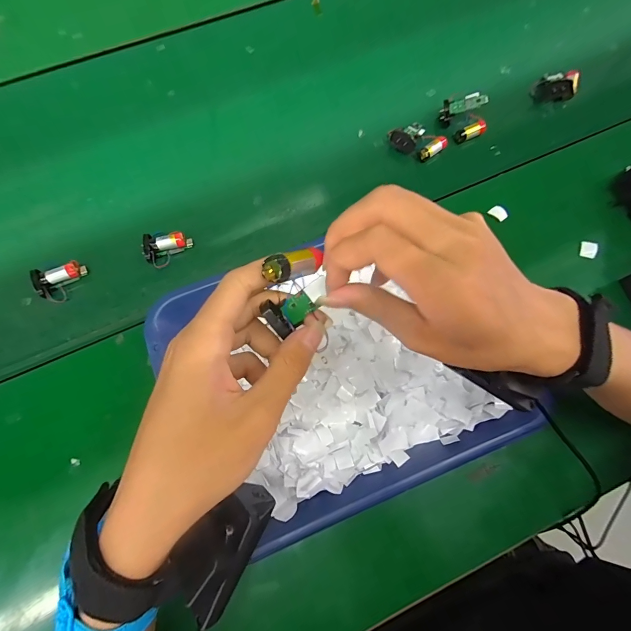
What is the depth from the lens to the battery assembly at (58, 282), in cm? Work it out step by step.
Opposite edges: (32, 285), (89, 272)
Actual span parallel to the image plane: about 6.4 cm
Span in the image = sqrt((89 - 32)^2 + (285 - 272)^2) = 58 px
Focal length: about 350 px
Distance = focal length * actual span / span in the image = 350 * 6.4 / 58 = 38.6 cm
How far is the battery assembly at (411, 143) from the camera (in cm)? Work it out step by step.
Opposite edges: (389, 131), (438, 154)
Actual span parallel to the image plane: about 6.9 cm
Span in the image = sqrt((438 - 389)^2 + (154 - 131)^2) = 54 px
Distance = focal length * actual span / span in the image = 350 * 6.9 / 54 = 44.7 cm
